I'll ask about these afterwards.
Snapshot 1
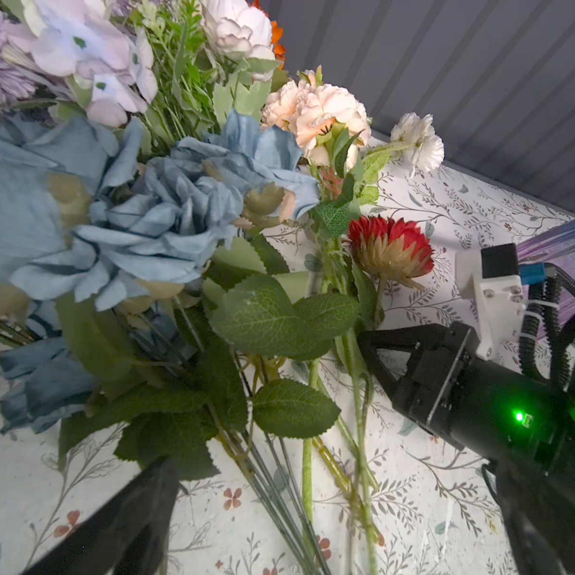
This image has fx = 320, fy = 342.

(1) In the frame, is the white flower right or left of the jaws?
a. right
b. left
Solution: a
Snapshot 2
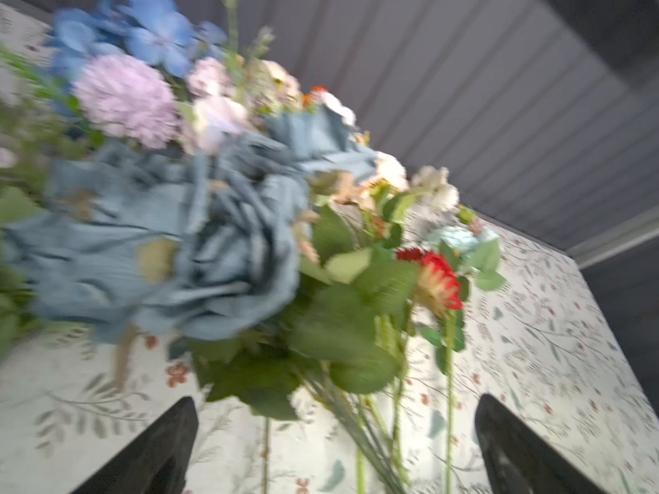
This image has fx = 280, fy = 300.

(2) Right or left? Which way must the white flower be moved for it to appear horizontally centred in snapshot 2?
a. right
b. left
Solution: a
